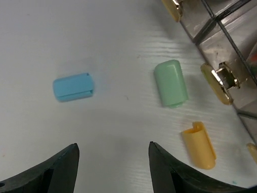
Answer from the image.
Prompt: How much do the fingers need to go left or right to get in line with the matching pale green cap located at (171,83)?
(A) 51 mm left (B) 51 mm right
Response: B

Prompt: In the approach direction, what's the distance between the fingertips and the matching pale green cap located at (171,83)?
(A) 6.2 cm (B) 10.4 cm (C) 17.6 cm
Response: A

